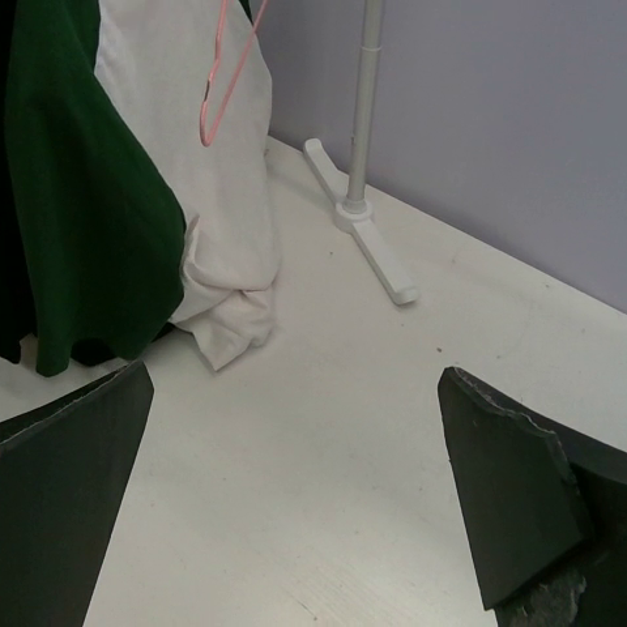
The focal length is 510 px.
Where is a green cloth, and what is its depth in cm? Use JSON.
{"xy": [101, 218], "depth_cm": 43.6}
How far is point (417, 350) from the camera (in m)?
0.629
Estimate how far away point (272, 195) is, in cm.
80.2
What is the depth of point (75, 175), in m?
0.404
